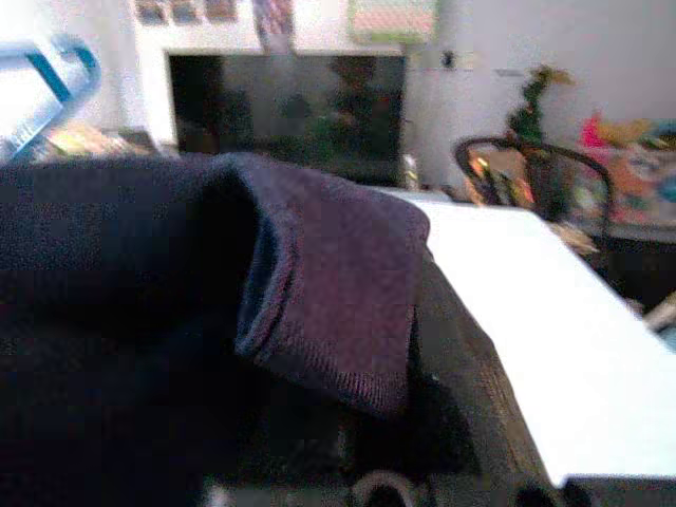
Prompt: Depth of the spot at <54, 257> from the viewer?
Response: The spot at <54, 257> sits about 0.061m away.

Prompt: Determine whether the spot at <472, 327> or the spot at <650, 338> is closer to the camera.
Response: The spot at <472, 327> is closer.

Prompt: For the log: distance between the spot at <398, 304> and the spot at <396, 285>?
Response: My estimate is 0.003m.

